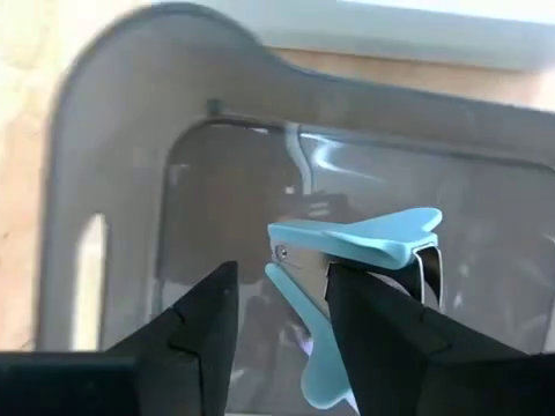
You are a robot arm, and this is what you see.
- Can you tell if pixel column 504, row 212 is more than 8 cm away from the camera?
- yes
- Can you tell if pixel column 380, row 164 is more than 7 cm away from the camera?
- yes
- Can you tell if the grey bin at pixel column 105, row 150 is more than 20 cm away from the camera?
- no
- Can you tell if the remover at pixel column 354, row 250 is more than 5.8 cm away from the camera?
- yes
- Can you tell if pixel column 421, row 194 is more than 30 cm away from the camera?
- no
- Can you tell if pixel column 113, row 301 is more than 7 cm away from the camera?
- yes
